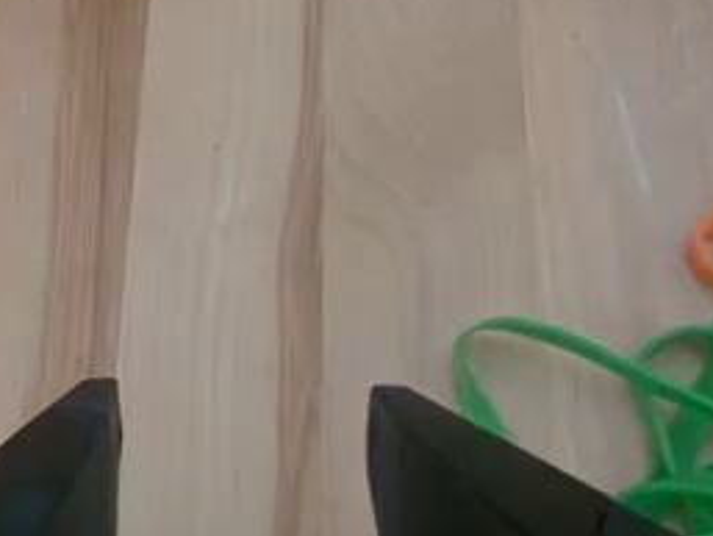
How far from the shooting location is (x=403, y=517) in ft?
0.317

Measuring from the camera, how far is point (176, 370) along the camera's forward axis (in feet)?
0.662

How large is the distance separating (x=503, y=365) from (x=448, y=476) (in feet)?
0.378

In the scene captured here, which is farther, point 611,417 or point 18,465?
point 611,417

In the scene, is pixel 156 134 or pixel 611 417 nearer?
pixel 611 417

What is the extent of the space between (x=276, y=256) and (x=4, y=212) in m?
0.072

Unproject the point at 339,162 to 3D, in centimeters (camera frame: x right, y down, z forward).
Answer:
(-0.5, -2.5, 21.8)

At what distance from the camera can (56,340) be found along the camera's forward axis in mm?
206

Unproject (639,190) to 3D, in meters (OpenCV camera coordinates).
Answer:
(0.059, -0.017, 0.211)

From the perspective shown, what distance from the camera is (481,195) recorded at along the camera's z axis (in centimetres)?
21.3

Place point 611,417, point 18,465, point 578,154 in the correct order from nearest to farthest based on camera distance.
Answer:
point 18,465, point 611,417, point 578,154

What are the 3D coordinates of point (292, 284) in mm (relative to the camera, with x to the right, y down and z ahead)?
(-15, 4, 208)

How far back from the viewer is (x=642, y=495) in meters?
0.183

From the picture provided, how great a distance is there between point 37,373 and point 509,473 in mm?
147

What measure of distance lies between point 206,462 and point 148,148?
80 mm

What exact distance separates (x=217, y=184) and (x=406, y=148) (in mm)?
45

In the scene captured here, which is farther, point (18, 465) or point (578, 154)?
point (578, 154)

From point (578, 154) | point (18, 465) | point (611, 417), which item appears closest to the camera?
point (18, 465)

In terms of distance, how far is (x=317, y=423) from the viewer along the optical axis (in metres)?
0.196

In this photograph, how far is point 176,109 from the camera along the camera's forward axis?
8.86 inches

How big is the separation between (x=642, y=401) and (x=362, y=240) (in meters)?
0.066

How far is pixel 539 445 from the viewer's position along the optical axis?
194mm

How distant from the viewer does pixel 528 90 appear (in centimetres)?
22.1
